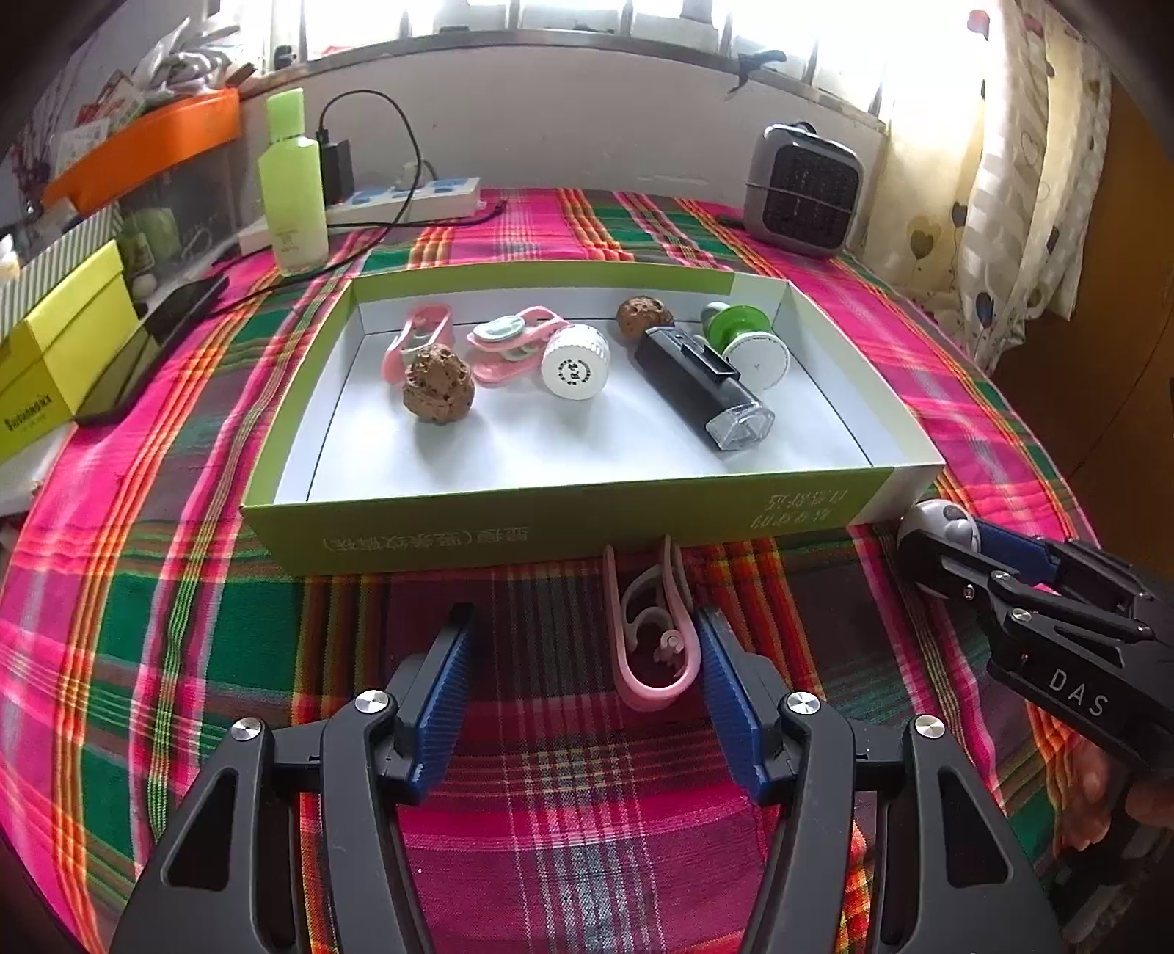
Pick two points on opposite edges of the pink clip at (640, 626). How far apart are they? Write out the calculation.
True span ≈ 2.2 cm
Opposite edges: (609, 631), (691, 619)
Span in the image = √((691 − 609)² + (631 − 619)²) = 83 px
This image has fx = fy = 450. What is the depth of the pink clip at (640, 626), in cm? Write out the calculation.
Depth = focal length × true span / span in the image = 450 × 2.2 / 83 = 11.9 cm
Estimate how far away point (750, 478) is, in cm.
11.9
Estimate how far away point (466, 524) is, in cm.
11.6
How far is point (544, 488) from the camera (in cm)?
10.9
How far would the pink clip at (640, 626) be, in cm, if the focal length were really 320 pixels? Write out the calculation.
Depth = focal length × true span / span in the image = 320 × 2.2 / 83 = 8.5 cm
